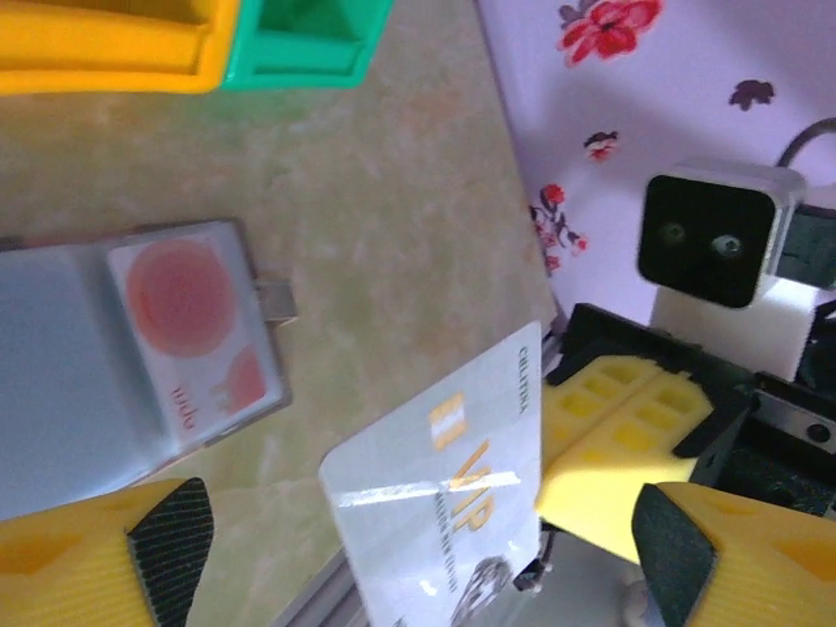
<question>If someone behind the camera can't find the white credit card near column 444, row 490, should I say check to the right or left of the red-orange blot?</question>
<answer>right</answer>
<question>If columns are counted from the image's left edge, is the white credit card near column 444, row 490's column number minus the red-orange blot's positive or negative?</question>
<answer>positive</answer>
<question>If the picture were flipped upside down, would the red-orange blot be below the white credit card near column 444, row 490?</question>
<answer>yes</answer>
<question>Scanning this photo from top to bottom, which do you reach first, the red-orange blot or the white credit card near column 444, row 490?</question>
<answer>the red-orange blot</answer>
